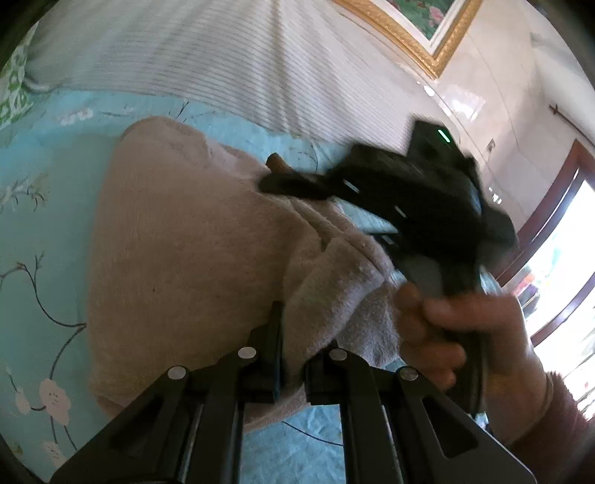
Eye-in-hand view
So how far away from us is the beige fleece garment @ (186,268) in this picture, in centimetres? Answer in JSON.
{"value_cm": 11.6}
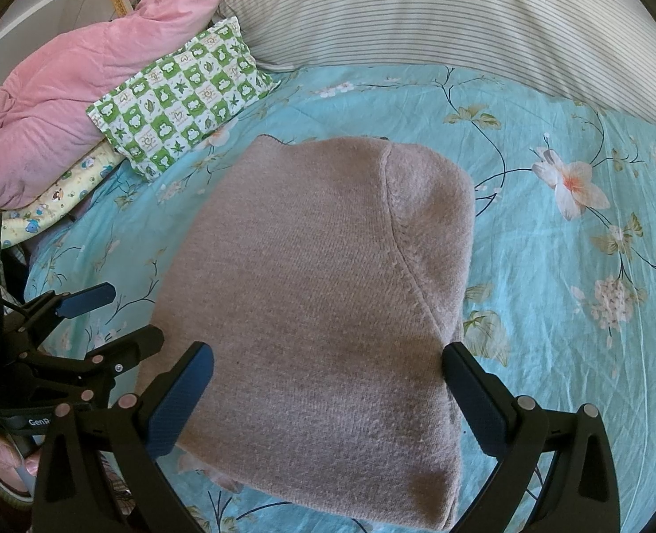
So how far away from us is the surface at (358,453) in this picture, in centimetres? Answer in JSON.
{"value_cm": 11.5}
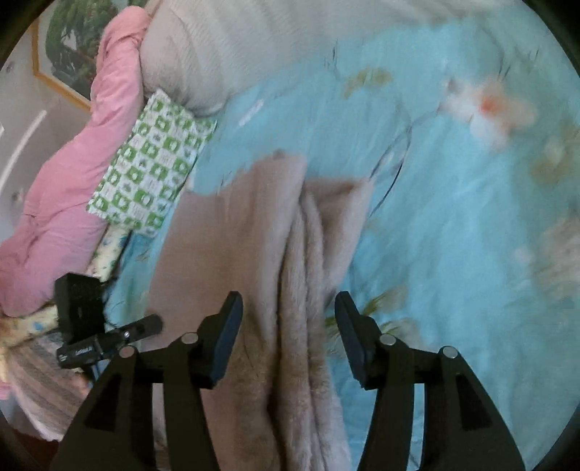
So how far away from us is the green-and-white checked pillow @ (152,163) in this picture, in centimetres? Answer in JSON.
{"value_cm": 46.1}
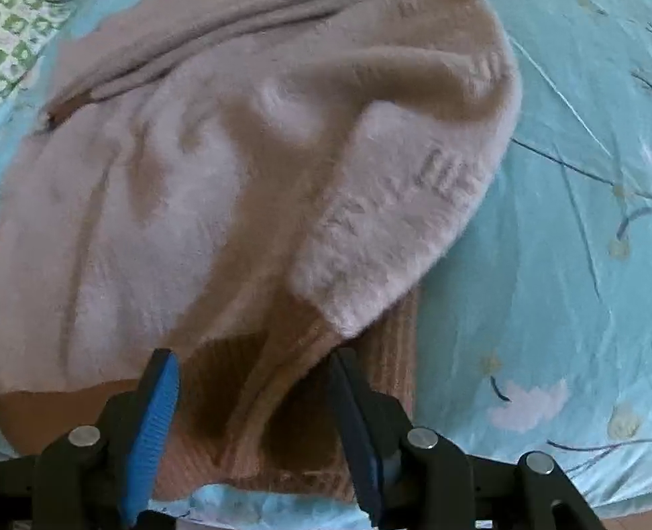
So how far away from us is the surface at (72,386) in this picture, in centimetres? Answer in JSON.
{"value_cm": 19.9}
